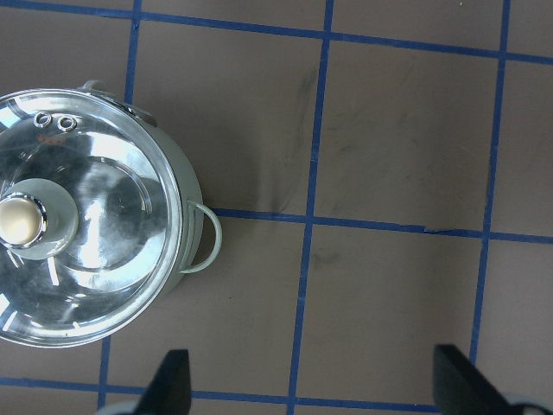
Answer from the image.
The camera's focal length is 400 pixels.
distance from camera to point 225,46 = 50.9 cm.
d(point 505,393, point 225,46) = 59.3 cm.
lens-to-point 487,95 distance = 52.9 cm.
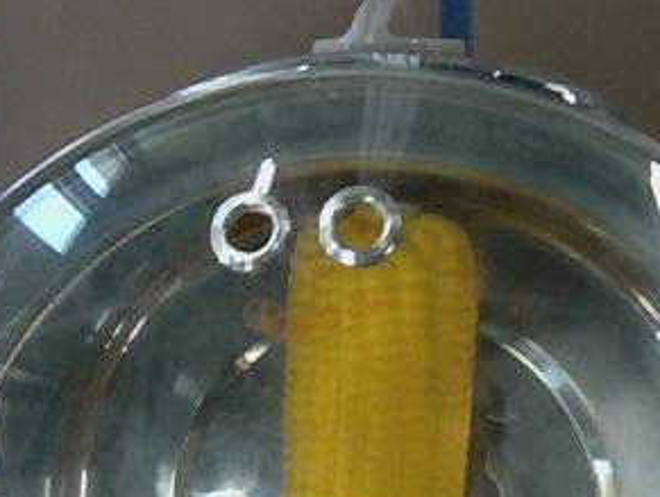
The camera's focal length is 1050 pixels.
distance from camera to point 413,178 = 25.9 cm.
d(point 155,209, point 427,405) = 8.6 cm.
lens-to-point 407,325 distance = 26.7 cm.
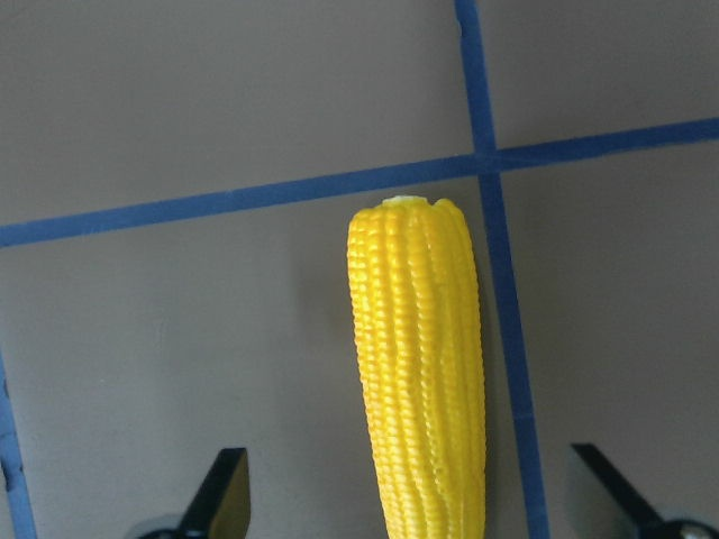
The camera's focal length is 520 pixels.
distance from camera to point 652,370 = 23.7 cm.
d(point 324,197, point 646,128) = 14.7 cm.
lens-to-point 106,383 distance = 24.1 cm.
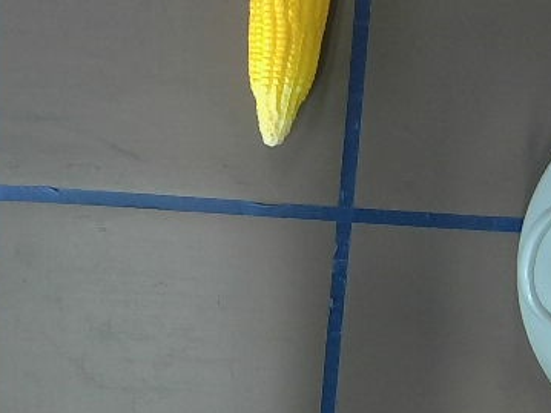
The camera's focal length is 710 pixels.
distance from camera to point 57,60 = 45.0 cm.
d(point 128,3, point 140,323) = 20.6 cm.
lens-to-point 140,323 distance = 47.0 cm.
